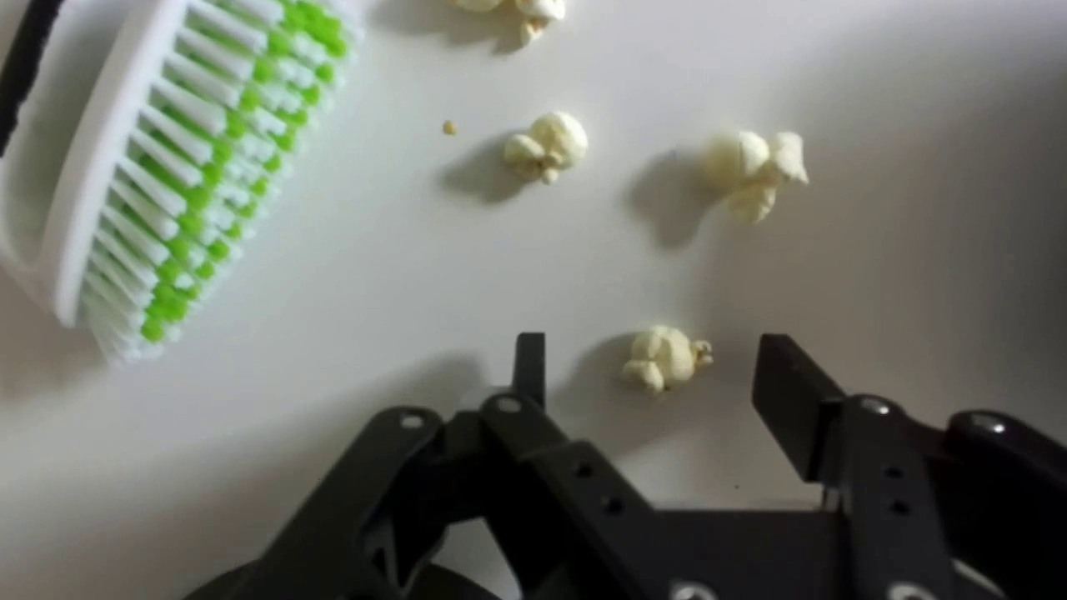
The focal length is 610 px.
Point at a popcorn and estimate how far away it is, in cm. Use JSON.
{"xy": [665, 359], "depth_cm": 16.9}
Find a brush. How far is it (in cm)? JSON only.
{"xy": [176, 172], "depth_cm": 12.8}
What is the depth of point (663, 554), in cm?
7.5
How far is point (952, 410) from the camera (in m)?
0.18
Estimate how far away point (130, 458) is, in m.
0.18
